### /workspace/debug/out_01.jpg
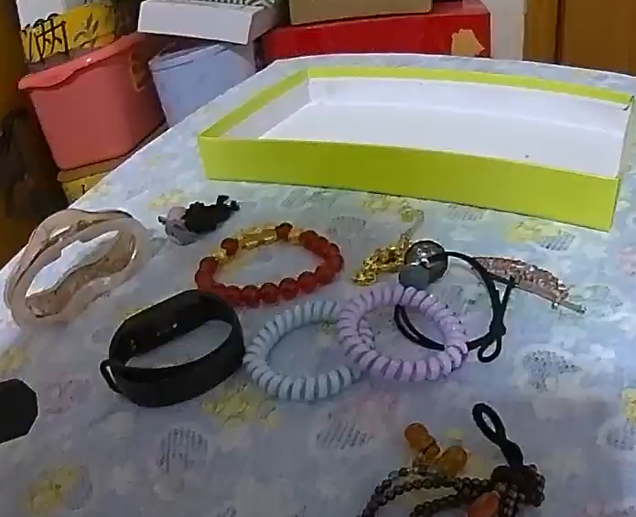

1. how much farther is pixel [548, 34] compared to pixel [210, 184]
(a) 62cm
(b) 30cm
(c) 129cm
a
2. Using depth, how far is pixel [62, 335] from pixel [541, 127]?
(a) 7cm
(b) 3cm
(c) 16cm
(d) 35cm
d
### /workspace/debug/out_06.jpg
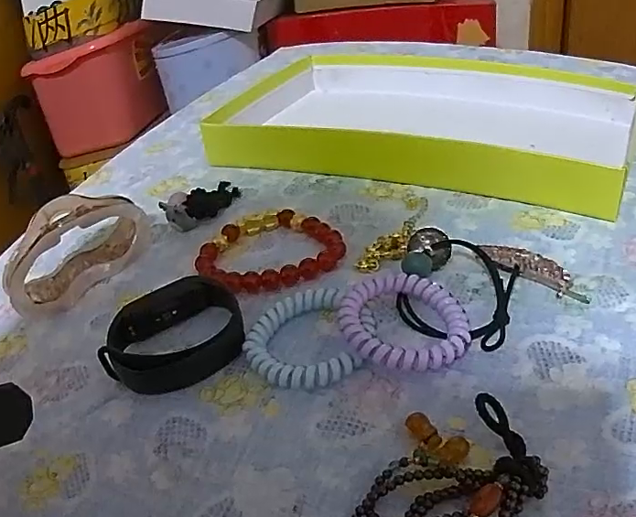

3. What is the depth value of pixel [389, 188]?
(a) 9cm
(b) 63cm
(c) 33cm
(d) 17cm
c
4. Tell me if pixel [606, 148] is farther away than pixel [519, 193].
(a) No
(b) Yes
b
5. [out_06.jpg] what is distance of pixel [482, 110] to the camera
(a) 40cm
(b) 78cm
a
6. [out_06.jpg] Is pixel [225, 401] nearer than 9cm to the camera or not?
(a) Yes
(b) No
b
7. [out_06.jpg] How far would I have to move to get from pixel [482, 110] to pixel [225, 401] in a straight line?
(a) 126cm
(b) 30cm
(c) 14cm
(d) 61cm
b
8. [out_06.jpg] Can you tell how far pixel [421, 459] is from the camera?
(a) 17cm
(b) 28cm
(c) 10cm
a
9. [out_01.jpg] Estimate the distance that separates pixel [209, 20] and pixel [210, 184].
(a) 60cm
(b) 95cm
a
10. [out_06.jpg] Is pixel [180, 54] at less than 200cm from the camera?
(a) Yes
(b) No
a
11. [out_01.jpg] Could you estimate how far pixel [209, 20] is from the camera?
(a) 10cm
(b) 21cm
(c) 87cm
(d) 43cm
c
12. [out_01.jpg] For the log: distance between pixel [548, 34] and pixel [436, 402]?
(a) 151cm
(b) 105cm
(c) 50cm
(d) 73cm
b
